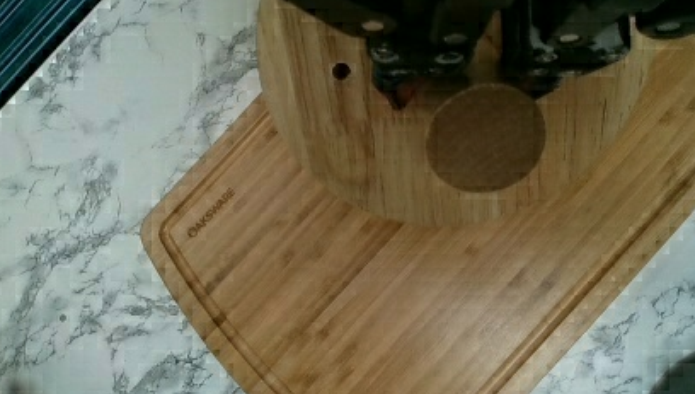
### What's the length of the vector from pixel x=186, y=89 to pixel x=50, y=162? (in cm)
14.4

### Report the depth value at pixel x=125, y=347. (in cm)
43.0

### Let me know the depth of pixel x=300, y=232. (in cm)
39.9

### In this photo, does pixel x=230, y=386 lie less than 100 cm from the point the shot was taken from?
yes

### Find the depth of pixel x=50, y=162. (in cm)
48.3

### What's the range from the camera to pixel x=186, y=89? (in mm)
466

